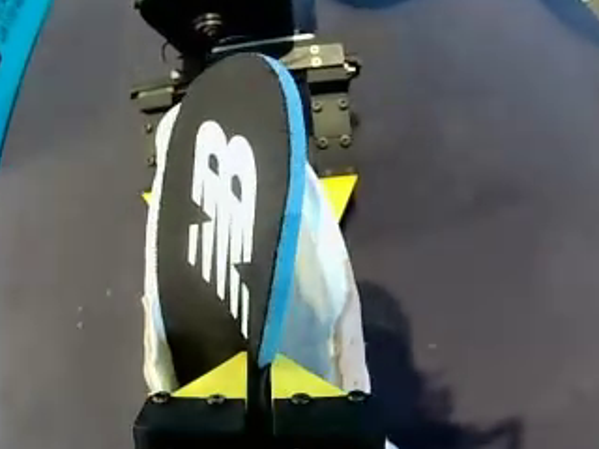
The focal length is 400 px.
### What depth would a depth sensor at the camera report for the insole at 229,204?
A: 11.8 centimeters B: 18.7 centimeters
A

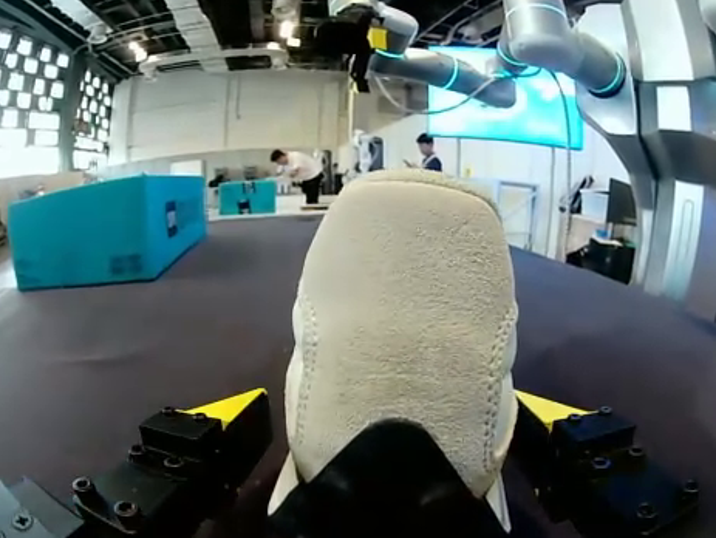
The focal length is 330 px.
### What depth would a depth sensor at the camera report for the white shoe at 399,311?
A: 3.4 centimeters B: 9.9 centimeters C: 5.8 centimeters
C

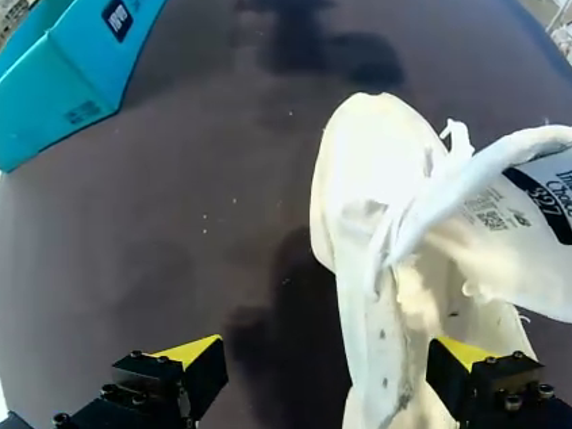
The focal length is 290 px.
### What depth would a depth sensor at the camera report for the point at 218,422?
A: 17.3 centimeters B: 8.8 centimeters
A

